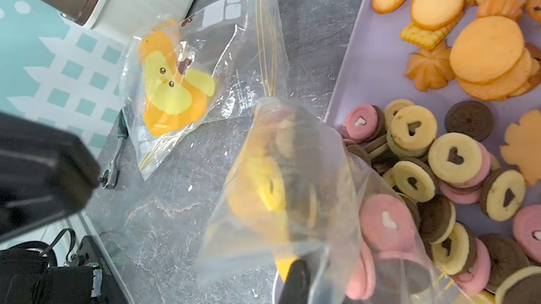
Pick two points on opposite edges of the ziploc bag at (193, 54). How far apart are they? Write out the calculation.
Actual size ≈ 14.9 cm
Edges: (173, 20), (232, 117)
Size in the image = √((232 - 173)² + (117 - 20)²) = 114 px
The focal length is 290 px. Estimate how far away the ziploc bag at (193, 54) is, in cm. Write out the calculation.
Depth = focal length × actual size / size in the image = 290 × 14.9 / 114 = 37.9 cm
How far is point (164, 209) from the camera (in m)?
0.40
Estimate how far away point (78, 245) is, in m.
0.51
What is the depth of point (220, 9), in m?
0.37
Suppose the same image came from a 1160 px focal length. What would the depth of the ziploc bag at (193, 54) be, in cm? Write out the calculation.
Depth = focal length × actual size / size in the image = 1160 × 14.9 / 114 = 151.6 cm
